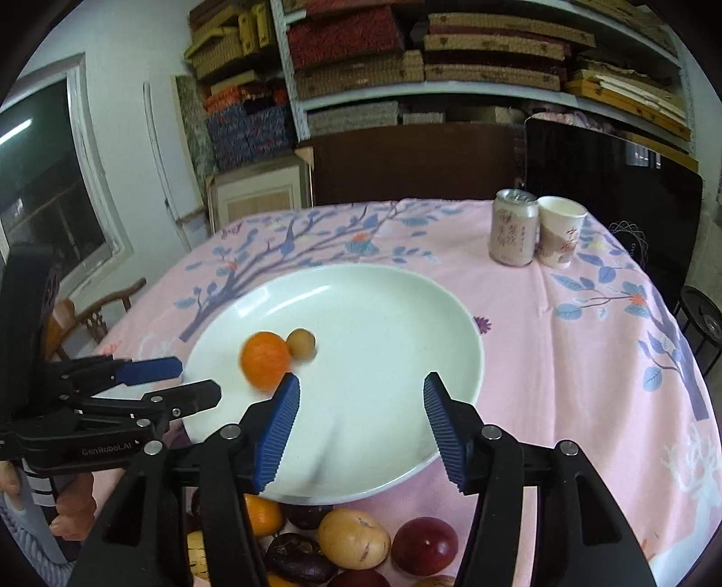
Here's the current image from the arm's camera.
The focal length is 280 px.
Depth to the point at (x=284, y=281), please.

About 31.4 cm.

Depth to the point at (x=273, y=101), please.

About 110.7 cm.

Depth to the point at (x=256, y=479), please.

About 6.1 cm.

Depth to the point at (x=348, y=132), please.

About 97.3 cm.

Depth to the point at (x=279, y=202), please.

About 116.3 cm.

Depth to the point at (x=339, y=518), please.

About 12.0 cm.

